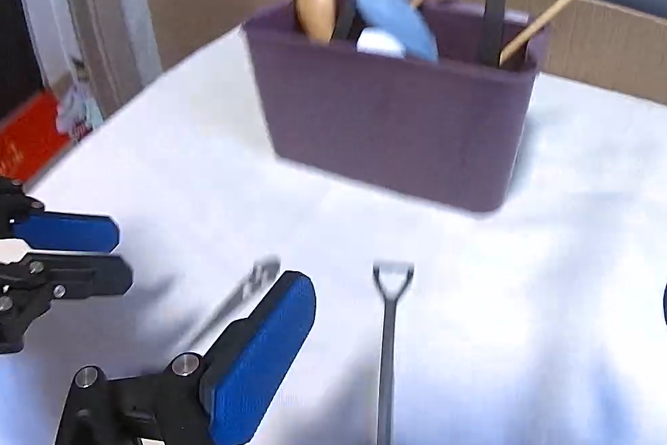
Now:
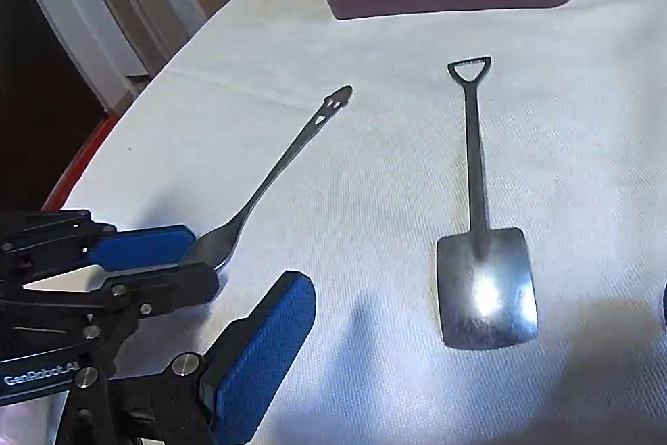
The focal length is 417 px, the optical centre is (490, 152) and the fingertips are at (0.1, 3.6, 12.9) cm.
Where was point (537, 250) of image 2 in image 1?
out of view
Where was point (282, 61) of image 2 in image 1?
[216, 191]
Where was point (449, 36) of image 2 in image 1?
[379, 223]
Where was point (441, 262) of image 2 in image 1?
out of view
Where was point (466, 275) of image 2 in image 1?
out of view
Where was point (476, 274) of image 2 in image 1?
out of view
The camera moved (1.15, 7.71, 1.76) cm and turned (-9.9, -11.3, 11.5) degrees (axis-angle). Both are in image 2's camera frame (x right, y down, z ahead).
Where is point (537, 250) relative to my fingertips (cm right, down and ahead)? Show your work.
In image 1: out of view, so can't triangulate
Depth ≈ 14.2 cm
Right of the camera = (x − centre x) × depth ÷ focal length = (537 − 490) × 14.2 ÷ 417 = 1.6 cm
Down from the camera = (y − centre y) × depth ÷ focal length = (250 − 152) × 14.2 ÷ 417 = 3.3 cm
From the fingertips = (right, down, depth) − fingertips = (1.6, 3.3, 14.2) − (0.1, 3.6, 12.9) = (1.5, -0.3, 1.3) cm
Is that point where the fingertips would close? maybe
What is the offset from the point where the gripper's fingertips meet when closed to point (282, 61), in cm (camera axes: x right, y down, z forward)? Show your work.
In image 1: (216, 191)
Lens distortion: too large to triangulate
Depth ≈ 26.1 cm
Right of the camera ≈ -14.6 cm
Down from the camera ≈ -6.3 cm
From the fingertips = (right, down, depth) − fingertips = (-14.6, -6.3, 26.1) − (0.1, 3.6, 12.9) = (-14.7, -9.9, 13.2) cm
Is that point where the fingertips would close? no
